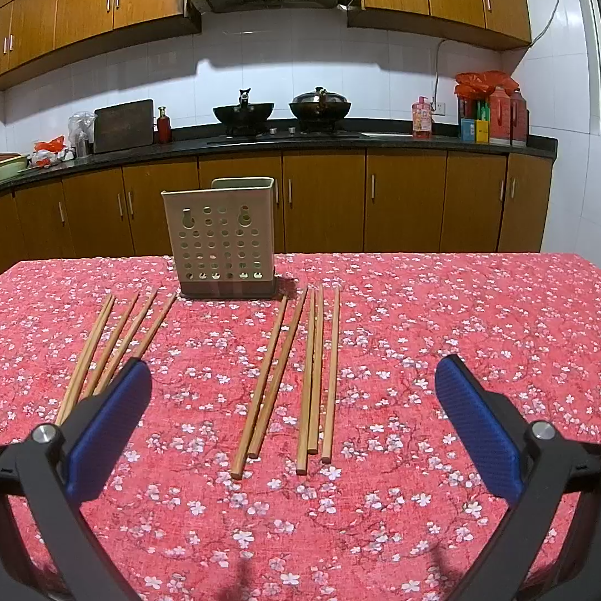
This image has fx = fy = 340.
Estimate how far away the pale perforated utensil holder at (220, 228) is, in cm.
42.6
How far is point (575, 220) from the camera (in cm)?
137.6
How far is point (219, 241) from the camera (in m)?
0.404
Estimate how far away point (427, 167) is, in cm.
149.2
